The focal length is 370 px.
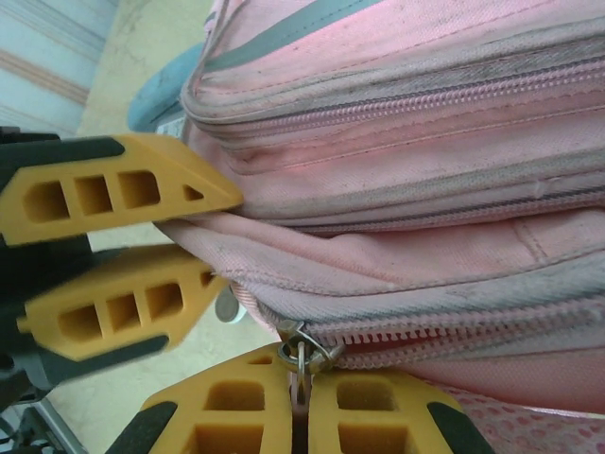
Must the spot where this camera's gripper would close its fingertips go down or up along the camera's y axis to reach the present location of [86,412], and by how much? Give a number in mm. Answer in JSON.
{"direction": "down", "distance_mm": 196}

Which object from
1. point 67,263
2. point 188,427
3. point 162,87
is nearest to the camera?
point 188,427

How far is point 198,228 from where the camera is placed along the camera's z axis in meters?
0.11

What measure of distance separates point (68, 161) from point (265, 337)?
246mm

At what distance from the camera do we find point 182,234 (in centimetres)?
11.0

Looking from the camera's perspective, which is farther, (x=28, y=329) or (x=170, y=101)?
(x=170, y=101)

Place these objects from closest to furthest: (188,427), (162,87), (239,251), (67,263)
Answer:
(188,427) → (239,251) → (67,263) → (162,87)

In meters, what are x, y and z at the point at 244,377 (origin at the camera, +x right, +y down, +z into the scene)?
(-0.011, 0.030, 0.072)

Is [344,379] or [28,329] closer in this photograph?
[344,379]

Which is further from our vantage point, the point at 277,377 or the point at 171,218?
the point at 171,218

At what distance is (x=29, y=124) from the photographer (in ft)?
2.08

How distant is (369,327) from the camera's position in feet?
0.24

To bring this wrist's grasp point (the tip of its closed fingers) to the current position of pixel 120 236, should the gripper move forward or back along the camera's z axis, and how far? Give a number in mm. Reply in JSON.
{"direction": "forward", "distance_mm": 376}

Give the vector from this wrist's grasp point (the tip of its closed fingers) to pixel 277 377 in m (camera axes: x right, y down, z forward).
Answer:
(-0.005, -0.004, -0.021)

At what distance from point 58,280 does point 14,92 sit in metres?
0.68

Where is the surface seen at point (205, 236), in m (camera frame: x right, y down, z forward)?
(-0.027, 0.003, 0.105)

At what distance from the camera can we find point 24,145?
96 mm

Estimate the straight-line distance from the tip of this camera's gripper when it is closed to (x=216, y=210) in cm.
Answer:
4.9

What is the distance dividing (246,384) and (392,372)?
29 millimetres

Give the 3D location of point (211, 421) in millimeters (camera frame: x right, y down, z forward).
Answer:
(-14, 31, 59)

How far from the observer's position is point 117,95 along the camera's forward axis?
0.59 m

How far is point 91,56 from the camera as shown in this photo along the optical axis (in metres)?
0.69

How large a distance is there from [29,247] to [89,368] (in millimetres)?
50

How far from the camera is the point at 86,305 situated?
10.4 cm

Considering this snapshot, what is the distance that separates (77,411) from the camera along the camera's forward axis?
0.46m

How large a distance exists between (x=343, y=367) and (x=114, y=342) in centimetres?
7.0

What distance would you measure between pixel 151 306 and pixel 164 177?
38 mm
